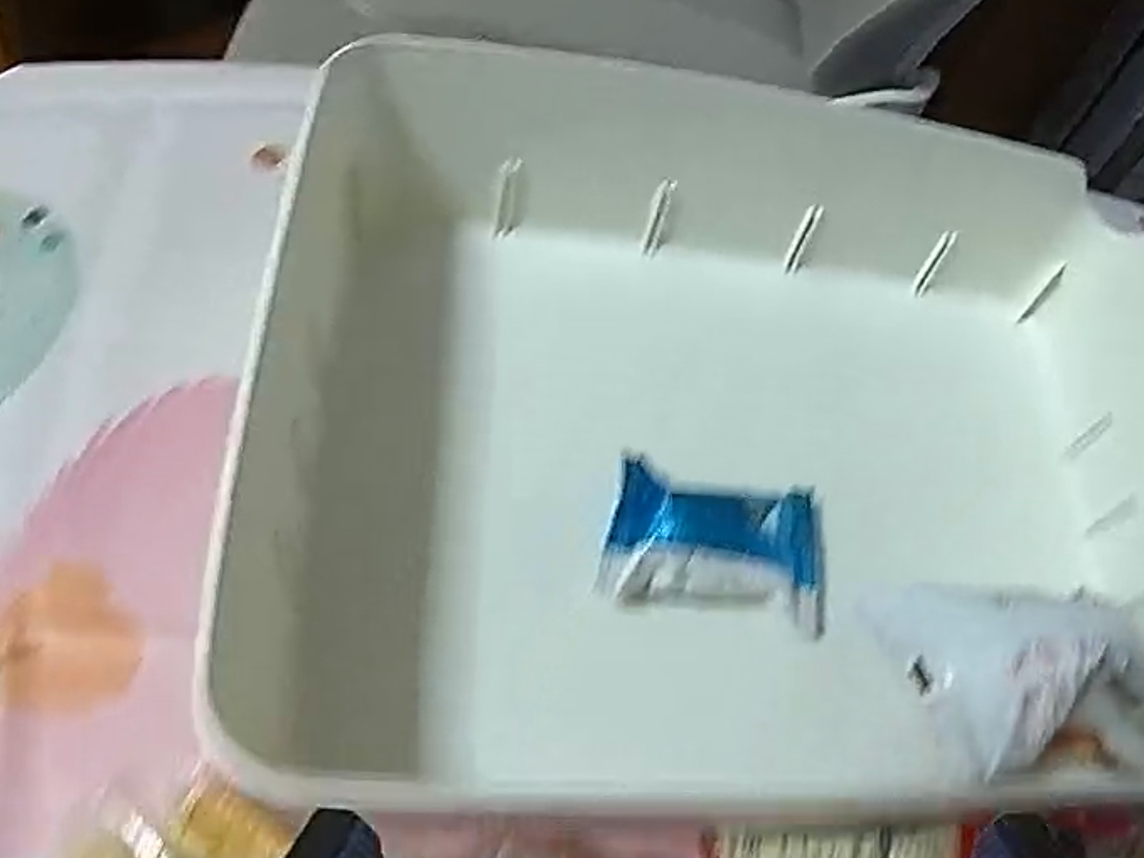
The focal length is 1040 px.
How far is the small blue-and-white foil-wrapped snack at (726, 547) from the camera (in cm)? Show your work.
Physical size ~ 7.6 cm
Opposite edges: (606, 527), (822, 563)
Size in the image = sqrt((822 - 606)**2 + (563 - 527)**2) = 219 px
Depth = focal length * physical size / size in the image = 1040 * 7.6 / 219 = 36.1 cm
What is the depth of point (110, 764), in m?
0.28
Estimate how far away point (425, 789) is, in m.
0.22
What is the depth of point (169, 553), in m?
0.31
